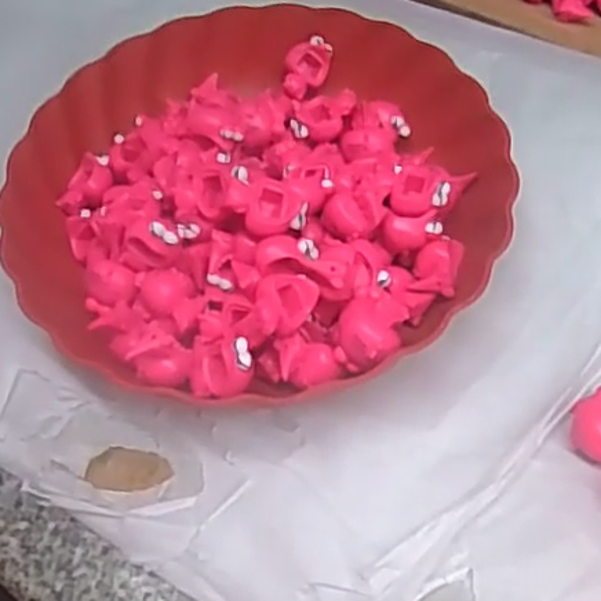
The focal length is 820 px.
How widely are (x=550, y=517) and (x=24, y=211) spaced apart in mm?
281

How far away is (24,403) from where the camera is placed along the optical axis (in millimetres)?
380

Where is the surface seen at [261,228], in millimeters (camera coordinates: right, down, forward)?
(-17, -32, 358)

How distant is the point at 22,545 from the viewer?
14.12 inches

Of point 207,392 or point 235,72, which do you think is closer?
point 207,392

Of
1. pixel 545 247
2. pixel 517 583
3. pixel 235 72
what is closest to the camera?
pixel 517 583

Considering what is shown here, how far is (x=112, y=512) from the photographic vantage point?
35.1 centimetres

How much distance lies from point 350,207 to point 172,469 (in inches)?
5.57

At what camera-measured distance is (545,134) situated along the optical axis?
1.408 ft

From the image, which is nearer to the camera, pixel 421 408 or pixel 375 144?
pixel 421 408

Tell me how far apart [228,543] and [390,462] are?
0.251ft

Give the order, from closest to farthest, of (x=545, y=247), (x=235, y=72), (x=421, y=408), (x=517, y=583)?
(x=517, y=583)
(x=421, y=408)
(x=545, y=247)
(x=235, y=72)

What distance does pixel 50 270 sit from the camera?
39.3 cm

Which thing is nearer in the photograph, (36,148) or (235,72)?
(36,148)

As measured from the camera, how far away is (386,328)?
0.341 metres

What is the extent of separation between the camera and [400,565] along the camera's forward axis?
1.081 feet

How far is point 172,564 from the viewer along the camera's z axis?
1.134ft

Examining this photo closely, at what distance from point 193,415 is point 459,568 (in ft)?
0.436

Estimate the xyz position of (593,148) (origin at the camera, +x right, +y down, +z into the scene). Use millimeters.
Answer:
(150, -78, 420)

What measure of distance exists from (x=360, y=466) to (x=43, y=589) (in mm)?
144

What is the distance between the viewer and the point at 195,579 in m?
0.342

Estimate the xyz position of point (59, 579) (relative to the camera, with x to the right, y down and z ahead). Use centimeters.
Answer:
(-10.2, 11.8, 35.0)

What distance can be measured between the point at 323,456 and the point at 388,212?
0.117 m
